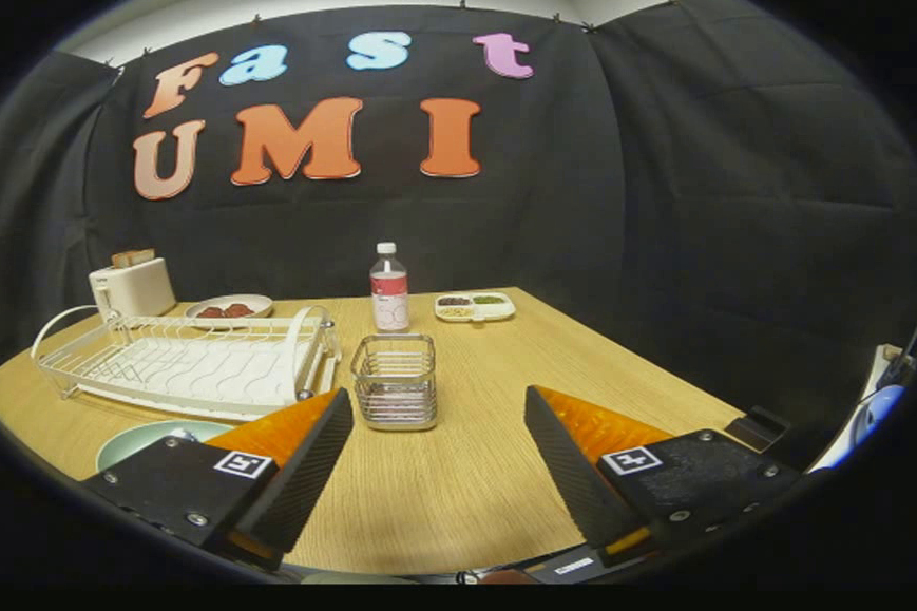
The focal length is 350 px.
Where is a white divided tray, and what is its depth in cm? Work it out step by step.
Pixel: (474, 306)
Edges: (434, 307), (515, 307)
Size in the image = 515 − 434 = 81 px
Actual size ≈ 15.9 cm
Depth = focal length × actual size / size in the image = 350 × 15.9 / 81 = 68.7 cm
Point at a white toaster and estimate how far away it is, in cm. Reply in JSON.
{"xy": [132, 287], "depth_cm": 52.1}
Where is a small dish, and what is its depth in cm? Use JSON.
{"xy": [229, 308], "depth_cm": 66.0}
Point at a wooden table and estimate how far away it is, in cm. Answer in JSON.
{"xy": [430, 494], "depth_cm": 20.9}
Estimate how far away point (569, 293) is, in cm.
91.8
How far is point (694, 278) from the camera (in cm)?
65.2
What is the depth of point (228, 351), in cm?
45.3
